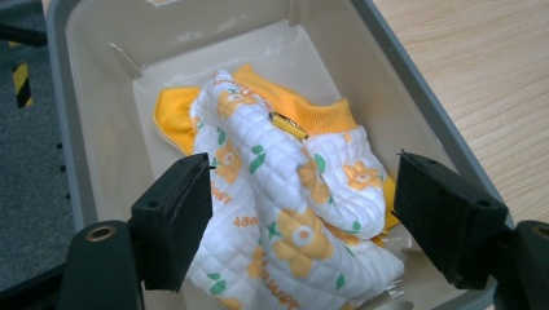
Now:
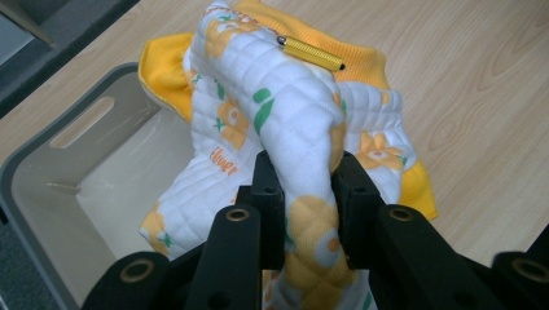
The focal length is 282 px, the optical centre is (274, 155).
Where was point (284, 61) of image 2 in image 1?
moved
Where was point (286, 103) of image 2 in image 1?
moved
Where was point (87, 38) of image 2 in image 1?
out of view
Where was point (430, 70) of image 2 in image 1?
out of view
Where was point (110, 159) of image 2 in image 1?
[193, 55]
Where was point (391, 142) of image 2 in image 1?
moved
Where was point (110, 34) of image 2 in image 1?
out of view
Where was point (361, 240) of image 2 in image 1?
on the gripper
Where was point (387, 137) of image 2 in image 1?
moved
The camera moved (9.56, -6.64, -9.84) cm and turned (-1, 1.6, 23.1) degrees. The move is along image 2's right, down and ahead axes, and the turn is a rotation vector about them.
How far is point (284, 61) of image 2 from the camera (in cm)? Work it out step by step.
Same point in image 1: it moved, so can't triangulate
Estimated depth: about 9.4 cm
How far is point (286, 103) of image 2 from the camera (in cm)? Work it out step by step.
Same point in image 1: it moved, so can't triangulate
Estimated depth: about 8.8 cm
